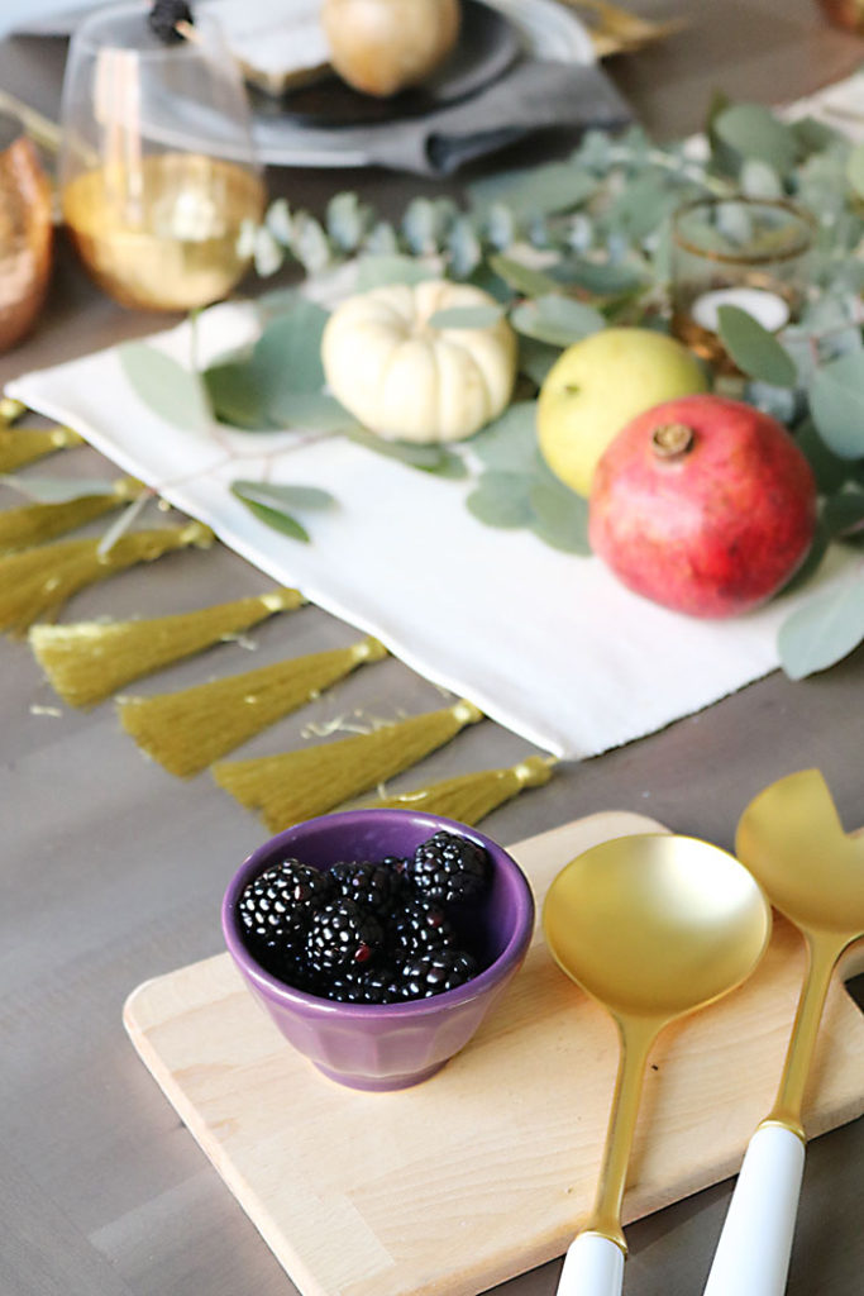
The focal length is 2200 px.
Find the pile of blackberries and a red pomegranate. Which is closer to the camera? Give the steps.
Pile of blackberries: at (370, 923), depth: about 65.6 cm
Red pomegranate: at (703, 506), depth: about 83.6 cm
Comparison: 65.6 < 83.6
Answer: pile of blackberries
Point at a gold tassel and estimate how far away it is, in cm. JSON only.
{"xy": [142, 643], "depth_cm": 84.7}
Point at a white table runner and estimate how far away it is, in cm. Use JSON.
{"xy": [429, 563], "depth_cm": 90.6}
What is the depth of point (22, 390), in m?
0.991
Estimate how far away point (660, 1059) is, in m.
0.689
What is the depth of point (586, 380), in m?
0.902
